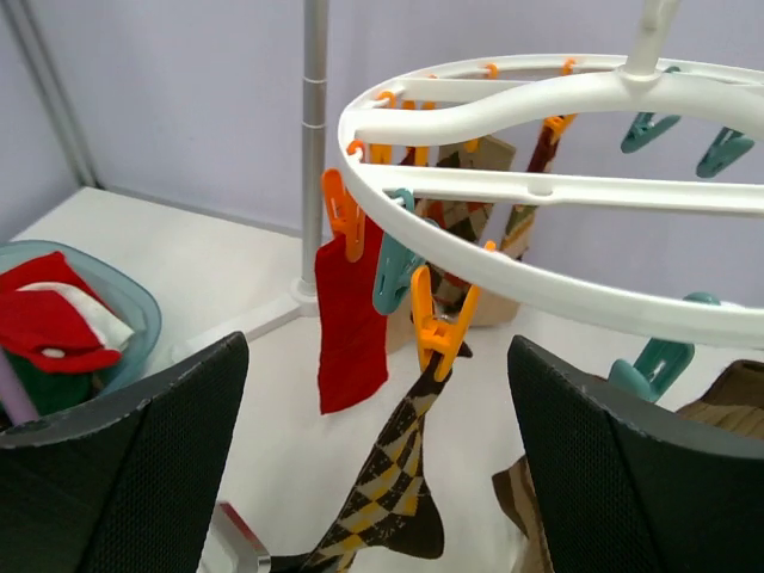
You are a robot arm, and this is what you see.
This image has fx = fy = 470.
If this shot were displayed unmirrored, unlike a selfie preview, is the teal clip @ x=664, y=358 on the left or right of the argyle sock @ x=388, y=512? Right
Would the red sock @ x=353, y=358 need a longer hook than the teal clip @ x=664, y=358 to pull it in to the camera? Yes
Scanning the image column by column from right to left, which do you reach first, the teal clip @ x=664, y=358 or the argyle sock @ x=388, y=512? The teal clip
If a horizontal line sweeps up the photo from its bottom edge, which would it touch first, the red sock @ x=353, y=358 or the argyle sock @ x=388, y=512? The argyle sock
